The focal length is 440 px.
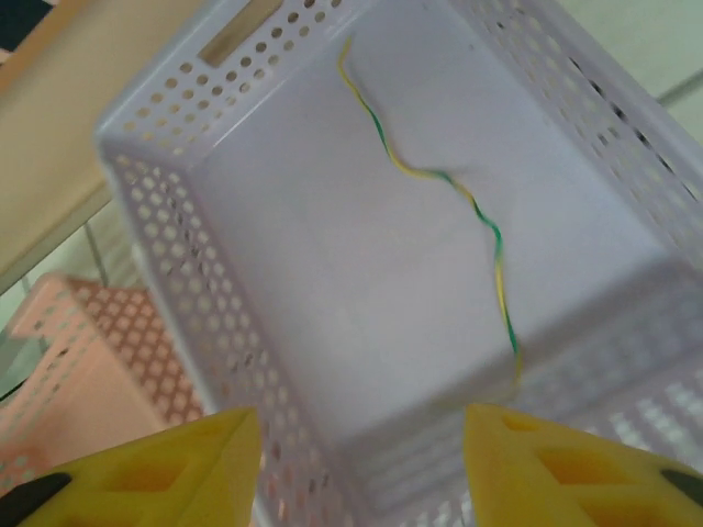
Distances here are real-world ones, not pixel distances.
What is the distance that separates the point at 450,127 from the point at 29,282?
1.423ft

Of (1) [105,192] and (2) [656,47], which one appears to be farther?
(1) [105,192]

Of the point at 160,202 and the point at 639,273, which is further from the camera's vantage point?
the point at 160,202

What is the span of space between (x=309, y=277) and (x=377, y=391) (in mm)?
91

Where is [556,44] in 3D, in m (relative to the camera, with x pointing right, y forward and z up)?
(0.098, 0.205, 0.107)

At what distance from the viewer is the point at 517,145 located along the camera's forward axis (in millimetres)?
262

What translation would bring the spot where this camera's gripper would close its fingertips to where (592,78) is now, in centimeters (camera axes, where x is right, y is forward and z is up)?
(10.5, 9.7, 11.8)

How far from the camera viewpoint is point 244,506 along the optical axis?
0.275 feet

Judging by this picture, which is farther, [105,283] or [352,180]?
[105,283]

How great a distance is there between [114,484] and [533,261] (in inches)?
9.41

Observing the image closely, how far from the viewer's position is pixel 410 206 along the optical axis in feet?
0.94

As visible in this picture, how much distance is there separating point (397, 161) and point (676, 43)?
0.17 meters

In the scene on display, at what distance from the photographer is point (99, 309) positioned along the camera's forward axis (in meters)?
0.29

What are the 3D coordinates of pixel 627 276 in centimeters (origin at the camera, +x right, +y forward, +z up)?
(15.1, 23.4, -0.4)

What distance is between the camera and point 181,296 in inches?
10.50

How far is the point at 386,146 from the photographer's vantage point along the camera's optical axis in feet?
0.96

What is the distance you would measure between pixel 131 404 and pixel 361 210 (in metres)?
0.25

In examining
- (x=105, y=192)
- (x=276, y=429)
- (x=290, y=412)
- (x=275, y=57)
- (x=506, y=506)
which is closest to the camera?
(x=506, y=506)

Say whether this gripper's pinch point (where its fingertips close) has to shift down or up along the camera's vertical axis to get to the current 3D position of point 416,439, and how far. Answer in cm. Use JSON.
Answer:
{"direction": "down", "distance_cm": 7.3}

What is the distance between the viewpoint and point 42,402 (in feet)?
1.19

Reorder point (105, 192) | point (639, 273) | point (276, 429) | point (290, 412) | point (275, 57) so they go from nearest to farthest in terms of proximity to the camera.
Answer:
point (639, 273) < point (276, 429) < point (290, 412) < point (275, 57) < point (105, 192)

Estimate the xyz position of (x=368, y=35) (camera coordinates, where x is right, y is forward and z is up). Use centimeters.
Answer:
(1.2, 30.7, 16.6)

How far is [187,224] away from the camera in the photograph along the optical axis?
1.026 feet

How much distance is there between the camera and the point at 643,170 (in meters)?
0.21

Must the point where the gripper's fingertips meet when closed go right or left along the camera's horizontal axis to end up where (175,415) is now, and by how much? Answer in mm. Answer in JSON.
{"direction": "left", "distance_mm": 107}

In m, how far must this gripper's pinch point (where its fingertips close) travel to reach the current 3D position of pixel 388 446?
0.20

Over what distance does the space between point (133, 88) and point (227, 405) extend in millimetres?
213
